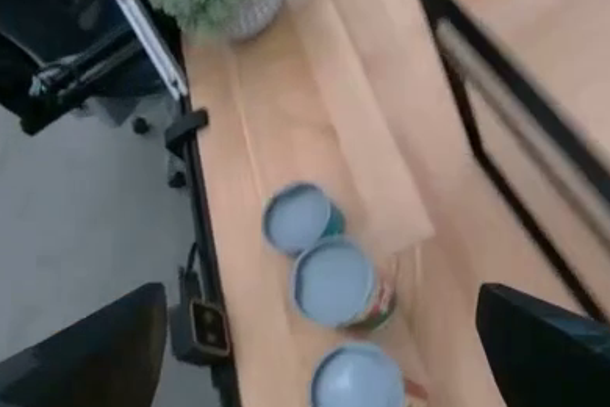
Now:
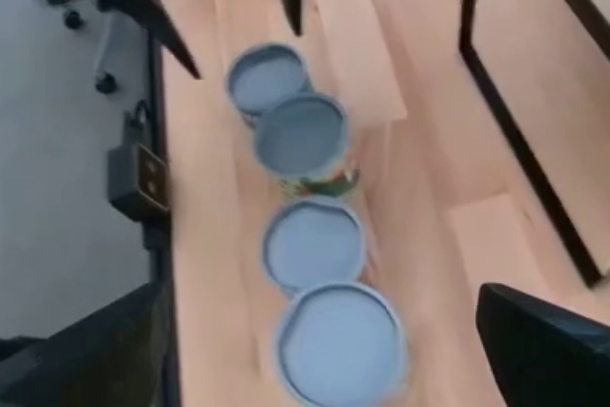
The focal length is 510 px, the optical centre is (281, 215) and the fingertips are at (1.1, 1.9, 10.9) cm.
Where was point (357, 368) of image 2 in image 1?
out of view
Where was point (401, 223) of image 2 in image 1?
[442, 345]
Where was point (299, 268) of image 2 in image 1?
out of view
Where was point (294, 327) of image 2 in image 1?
out of view
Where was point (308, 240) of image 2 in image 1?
[350, 387]
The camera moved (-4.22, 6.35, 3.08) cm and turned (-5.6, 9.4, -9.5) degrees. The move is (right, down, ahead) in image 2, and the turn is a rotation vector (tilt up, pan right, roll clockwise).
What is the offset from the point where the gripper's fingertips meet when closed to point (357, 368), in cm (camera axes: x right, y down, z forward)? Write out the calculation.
In image 1: out of view, so can't triangulate
Estimated depth ~ 24.1 cm
Right of the camera = (x - centre x) * depth / focal length = (357 - 281) * 24.1 / 510 = 3.6 cm
Down from the camera = (y - centre y) * depth / focal length = (368 - 215) * 24.1 / 510 = 7.2 cm
Offset = (right, down, depth) - fingertips = (3.6, 7.2, 24.1) - (1.1, 1.9, 10.9) = (2.5, 5.3, 13.2) cm
Between the fingers? no
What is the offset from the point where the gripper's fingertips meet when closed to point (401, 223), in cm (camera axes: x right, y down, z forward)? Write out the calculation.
In image 1: (442, 345)
Lens distortion: small
Without the rotation = (442, 345) rotated by (5.6, -9.4, 9.5) degrees = (334, 306)
Shift in y = 306 - 223 = 83 px
Pixels from centre = 306 - 215 = 91 px
Depth = (focal length * move down - pixels from centre * move ahead) / shift = (510 * 6.35 - 91 * 3.08) / 83 = (3238.5 - 280.28) / 83 = 2958.22 / 83 = 35.6 cm
Right of the camera = (x - centre x) * depth / focal length = (401 - 281) * 35.6 / 510 = 8.4 cm
Down from the camera = (y - centre y) * depth / focal length = (223 - 215) * 35.6 / 510 = 0.6 cm
Offset = (right, down, depth) - fingertips = (8.4, 0.6, 35.6) - (1.1, 1.9, 10.9) = (7.3, -1.3, 24.7) cm
Between the fingers? no
